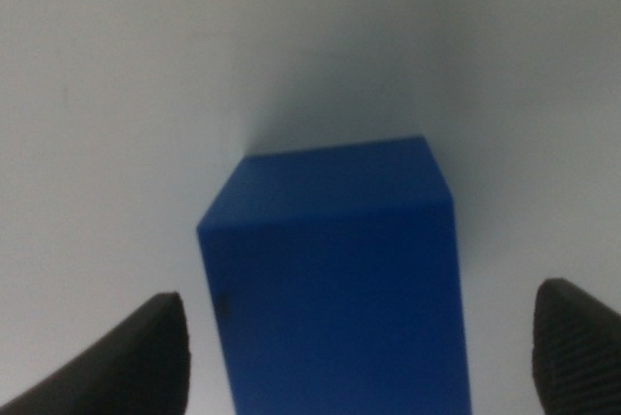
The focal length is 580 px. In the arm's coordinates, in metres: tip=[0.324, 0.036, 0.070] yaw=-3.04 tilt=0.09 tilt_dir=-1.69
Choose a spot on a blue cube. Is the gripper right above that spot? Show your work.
Blue cube: at (336, 273)
Where the gripper would land: (363, 323)
Gap right in the picture ≈ -0.006 m
Gap up in the picture ≈ 0.012 m
Picture right, in the arm's axes = (cos(yaw), sin(yaw)) = (cos(-3.04), sin(-3.04)) = (-0.995, -0.101)
Picture up, in the arm's axes = (-sin(yaw), cos(yaw)) = (0.101, -0.995)
Move = gap right × picture right + gap up × picture up = -0.006 × (-0.995, -0.101) + 0.012 × (0.101, -0.995) = (0.007, -0.011) m
New position = tip + move = (0.324, 0.036) + (0.007, -0.011) = (0.331, 0.025) m
Distance to move = √(0.007² + (-0.011)²) = 0.013 m
Lined up (within 0.02 m)? 0.013 < 0.02, so yes
